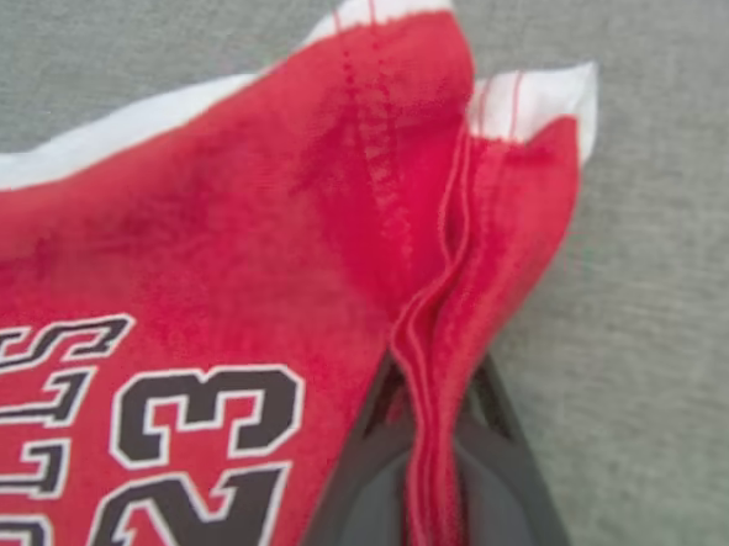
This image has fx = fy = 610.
**Checking: how far is the surface at (686, 404) from my camera right now? Use a full sentence.**
The camera is separated from the surface at (686, 404) by 9.0 centimetres.

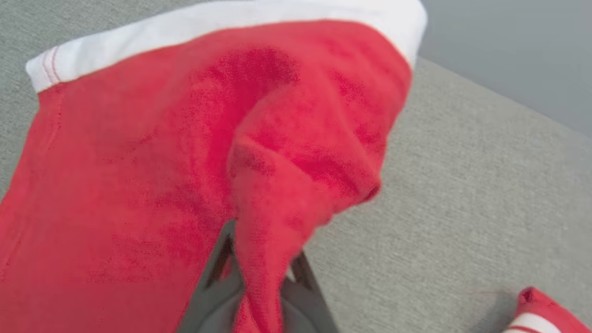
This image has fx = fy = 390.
**Checking: how far is the surface at (490, 240) from my camera right now? Use a full sentence.**
The camera is separated from the surface at (490, 240) by 23.4 centimetres.

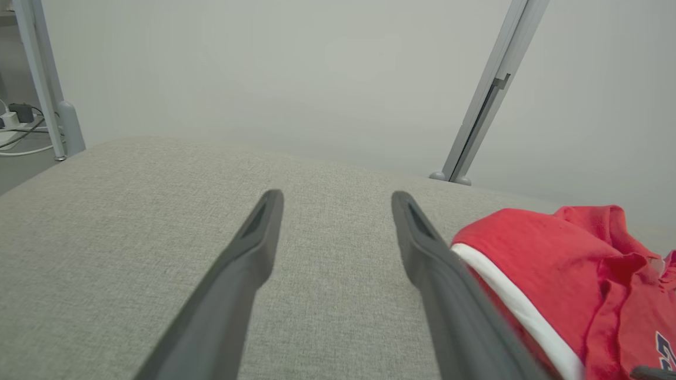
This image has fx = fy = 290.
**Checking: how far is the surface at (66, 5) from my camera right now? Use a full sentence.**
The camera is separated from the surface at (66, 5) by 59.0 centimetres.

